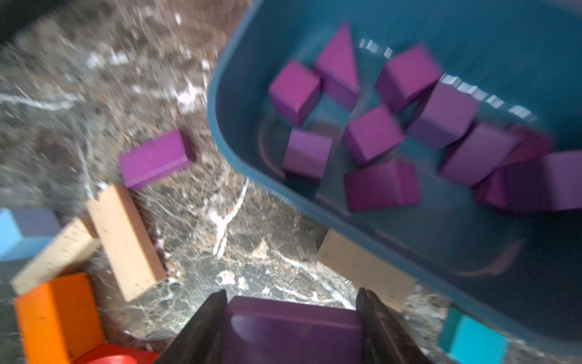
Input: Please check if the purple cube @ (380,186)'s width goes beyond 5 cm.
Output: no
